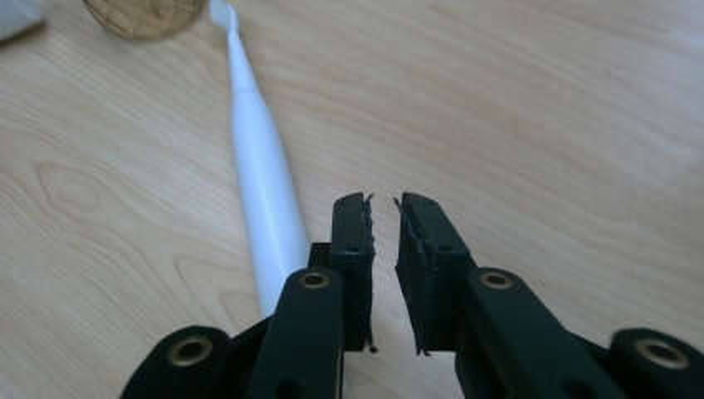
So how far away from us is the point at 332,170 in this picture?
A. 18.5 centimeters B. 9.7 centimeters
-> A
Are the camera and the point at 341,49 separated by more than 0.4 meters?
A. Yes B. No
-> B
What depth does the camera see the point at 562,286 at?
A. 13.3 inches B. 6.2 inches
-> B
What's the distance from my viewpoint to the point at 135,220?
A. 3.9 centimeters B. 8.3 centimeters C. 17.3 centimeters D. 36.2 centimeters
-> C
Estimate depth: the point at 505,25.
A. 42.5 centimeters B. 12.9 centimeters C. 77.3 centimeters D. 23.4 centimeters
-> D
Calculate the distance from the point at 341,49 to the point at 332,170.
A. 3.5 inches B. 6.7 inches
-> A
